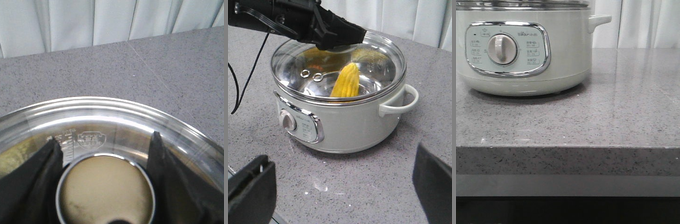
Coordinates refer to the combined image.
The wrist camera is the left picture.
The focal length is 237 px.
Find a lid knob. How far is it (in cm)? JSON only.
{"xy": [105, 194], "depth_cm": 9.6}
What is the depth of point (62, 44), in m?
0.51
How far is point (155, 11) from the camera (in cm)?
55.4
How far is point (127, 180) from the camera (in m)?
0.10
